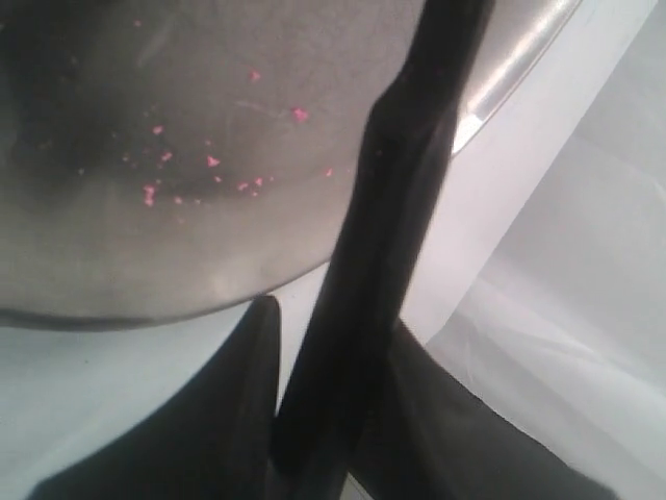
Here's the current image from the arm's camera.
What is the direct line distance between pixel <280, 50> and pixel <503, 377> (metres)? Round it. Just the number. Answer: 0.71
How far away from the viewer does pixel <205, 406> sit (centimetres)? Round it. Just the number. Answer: 7
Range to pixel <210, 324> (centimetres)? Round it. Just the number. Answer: 16
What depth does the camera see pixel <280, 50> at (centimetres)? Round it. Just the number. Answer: 12
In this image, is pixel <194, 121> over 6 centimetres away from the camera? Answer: Yes
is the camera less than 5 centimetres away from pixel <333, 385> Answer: No
